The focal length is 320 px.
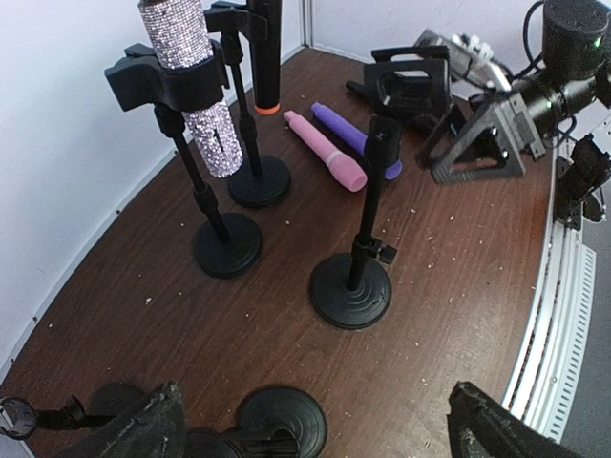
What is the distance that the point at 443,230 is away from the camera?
0.495m

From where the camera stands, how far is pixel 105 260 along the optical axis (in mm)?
479

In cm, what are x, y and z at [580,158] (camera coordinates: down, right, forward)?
(-14.7, 49.3, 44.1)

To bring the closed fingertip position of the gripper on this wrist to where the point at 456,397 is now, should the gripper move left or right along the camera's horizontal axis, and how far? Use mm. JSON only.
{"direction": "right", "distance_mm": 45}

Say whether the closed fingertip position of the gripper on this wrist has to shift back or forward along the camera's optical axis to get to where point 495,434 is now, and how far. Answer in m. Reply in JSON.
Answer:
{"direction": "back", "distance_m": 0.031}

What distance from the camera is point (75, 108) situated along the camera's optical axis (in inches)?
14.94

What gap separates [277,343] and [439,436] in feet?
0.828

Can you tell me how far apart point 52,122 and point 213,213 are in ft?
1.006

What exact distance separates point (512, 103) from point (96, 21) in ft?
1.789

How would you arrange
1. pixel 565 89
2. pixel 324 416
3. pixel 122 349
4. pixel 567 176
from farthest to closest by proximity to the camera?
pixel 567 176 > pixel 122 349 > pixel 324 416 > pixel 565 89

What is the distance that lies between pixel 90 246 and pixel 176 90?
0.450 m

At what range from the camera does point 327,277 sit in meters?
0.444

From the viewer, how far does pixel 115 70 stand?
0.632 feet

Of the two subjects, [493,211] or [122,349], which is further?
[493,211]

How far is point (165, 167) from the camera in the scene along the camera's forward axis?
57.7 cm

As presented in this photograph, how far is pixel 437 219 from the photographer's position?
505 millimetres

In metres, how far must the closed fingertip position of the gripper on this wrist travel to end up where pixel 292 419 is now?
0.305

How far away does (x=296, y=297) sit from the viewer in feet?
1.463

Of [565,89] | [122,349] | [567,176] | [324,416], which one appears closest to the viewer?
[565,89]

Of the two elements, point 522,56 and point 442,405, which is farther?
point 522,56

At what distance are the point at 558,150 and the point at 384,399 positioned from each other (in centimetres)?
68.7

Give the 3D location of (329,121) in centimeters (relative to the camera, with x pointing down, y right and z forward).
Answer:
(-22.3, 3.0, 58.5)

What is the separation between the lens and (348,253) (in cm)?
47.1

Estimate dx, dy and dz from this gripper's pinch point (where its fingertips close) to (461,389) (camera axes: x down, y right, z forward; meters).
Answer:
(-0.006, 0.045, -0.008)

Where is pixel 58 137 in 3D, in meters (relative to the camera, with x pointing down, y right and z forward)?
(-0.157, -0.397, 0.375)

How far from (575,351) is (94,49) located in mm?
893

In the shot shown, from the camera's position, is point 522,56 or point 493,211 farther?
point 522,56
